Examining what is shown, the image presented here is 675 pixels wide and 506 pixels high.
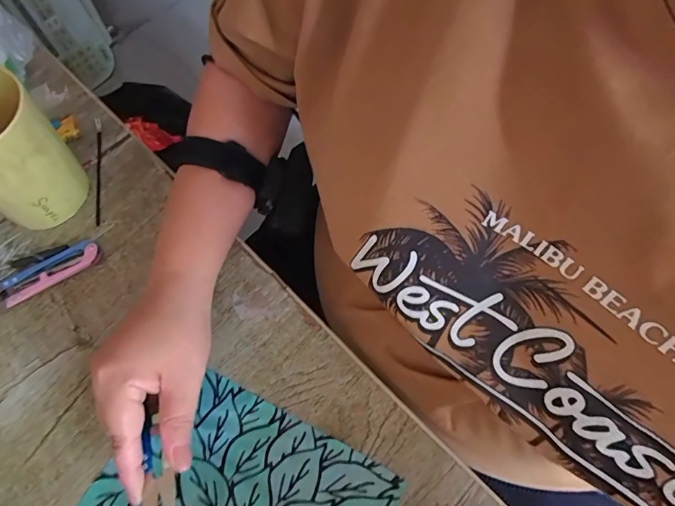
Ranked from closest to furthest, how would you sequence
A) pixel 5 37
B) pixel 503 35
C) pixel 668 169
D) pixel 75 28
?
pixel 668 169, pixel 503 35, pixel 5 37, pixel 75 28

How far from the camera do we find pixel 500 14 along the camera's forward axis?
167 mm

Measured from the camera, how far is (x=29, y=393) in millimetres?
304

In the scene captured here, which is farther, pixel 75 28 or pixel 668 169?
pixel 75 28

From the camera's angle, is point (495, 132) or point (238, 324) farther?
point (238, 324)

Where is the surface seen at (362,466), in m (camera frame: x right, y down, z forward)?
(0.016, 0.141, 0.298)

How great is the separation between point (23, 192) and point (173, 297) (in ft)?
0.493

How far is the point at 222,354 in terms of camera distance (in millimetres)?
323

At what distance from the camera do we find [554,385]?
206mm

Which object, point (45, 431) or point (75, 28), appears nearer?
point (45, 431)

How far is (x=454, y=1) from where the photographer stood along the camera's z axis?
17.1cm

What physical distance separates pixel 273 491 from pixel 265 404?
54 millimetres

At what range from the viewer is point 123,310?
1.090ft

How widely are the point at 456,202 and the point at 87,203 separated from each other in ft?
1.032

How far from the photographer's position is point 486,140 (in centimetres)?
19.2

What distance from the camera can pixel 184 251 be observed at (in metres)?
0.292

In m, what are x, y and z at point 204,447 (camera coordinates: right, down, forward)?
(-0.090, 0.132, 0.295)

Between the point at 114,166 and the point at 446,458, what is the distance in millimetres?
356

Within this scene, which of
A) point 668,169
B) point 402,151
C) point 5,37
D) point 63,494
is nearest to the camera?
point 668,169

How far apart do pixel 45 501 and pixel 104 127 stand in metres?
0.312

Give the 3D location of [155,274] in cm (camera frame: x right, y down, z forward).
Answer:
(-12.1, 1.4, 28.7)

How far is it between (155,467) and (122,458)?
21 mm

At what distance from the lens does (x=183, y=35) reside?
1617mm
